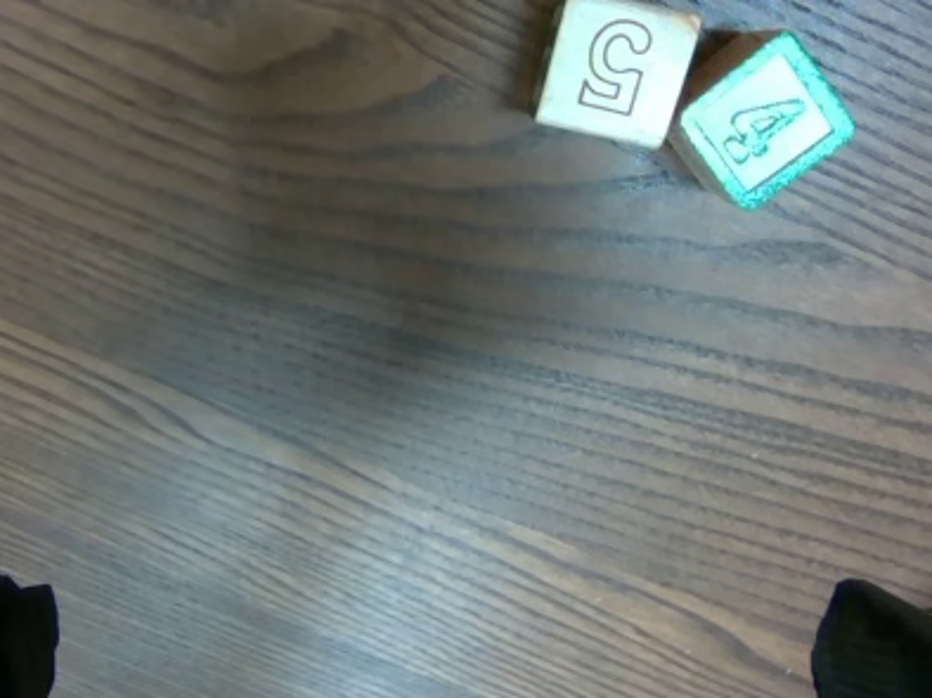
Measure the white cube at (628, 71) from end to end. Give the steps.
Actual span ≈ 3.1 cm
Opposite edges: (550, 54), (682, 83)
Apparent span = √((682 − 550)² + (83 − 54)²) = 135 px
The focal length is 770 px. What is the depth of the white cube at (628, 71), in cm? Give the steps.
Depth = focal length × actual span / apparent span = 770 × 3.1 / 135 = 17.7 cm
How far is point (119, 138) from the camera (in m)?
0.222
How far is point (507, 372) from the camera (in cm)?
23.5
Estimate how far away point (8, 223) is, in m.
0.235
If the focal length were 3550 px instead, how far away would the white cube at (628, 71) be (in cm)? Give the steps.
Depth = focal length × actual span / apparent span = 3550 × 3.1 / 135 = 81.5 cm
